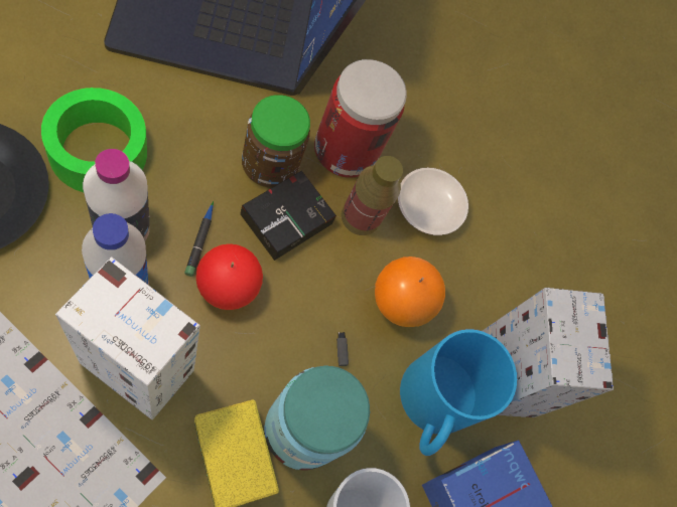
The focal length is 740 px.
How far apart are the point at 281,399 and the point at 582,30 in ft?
2.388

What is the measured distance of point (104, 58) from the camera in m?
0.889

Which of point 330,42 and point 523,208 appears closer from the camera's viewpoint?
point 330,42

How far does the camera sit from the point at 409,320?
0.798 metres

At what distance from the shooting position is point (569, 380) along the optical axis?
0.679 metres

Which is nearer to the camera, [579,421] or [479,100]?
[579,421]

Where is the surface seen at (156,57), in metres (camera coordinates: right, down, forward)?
(-0.217, -0.234, 0.892)

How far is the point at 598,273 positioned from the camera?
0.926 metres

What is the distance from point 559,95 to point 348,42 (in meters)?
0.301

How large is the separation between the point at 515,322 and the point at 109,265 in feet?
1.337

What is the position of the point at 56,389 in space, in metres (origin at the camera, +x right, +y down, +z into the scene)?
(-0.280, 0.136, 0.744)

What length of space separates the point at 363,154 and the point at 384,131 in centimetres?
5.0

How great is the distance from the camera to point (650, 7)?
1.114 metres

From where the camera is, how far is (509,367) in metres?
0.745

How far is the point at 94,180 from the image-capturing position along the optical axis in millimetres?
700

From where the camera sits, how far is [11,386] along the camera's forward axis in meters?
0.737

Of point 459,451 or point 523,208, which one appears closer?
point 459,451

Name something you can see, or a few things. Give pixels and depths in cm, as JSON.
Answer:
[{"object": "jar", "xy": [360, 117], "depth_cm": 77.8}, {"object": "box", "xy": [287, 214], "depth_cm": 83.6}]
